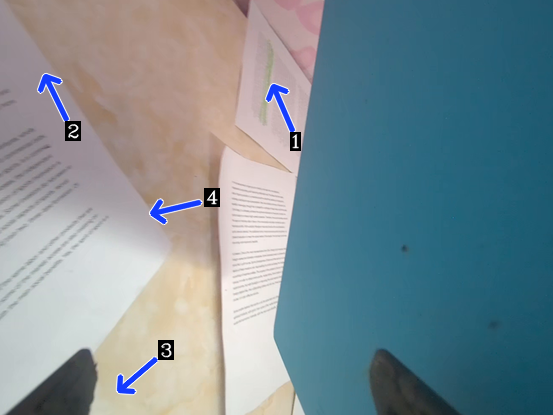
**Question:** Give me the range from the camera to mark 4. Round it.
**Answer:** 25cm

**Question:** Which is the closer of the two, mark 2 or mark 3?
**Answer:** mark 2

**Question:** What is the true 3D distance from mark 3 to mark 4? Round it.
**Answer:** 14cm

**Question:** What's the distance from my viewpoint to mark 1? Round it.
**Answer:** 47cm

